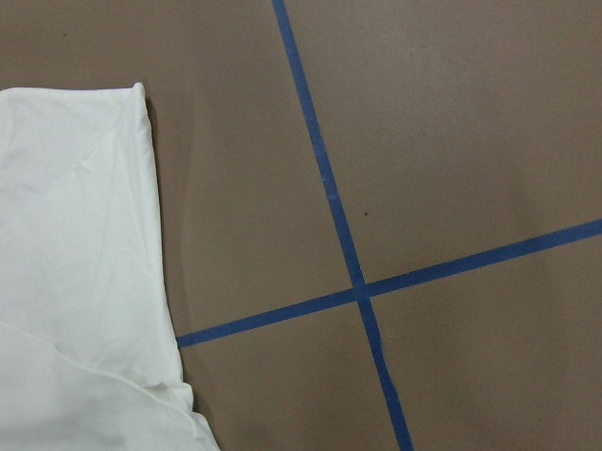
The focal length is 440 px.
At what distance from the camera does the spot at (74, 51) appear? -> Roughly 43.5 centimeters.
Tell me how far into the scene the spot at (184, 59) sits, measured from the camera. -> Depth: 40.1 centimeters.
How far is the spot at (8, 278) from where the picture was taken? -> 42.4 centimeters or so.
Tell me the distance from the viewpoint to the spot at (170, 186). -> I'd estimate 39.1 centimeters.
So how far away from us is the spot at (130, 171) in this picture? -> 39.9 centimeters, roughly.
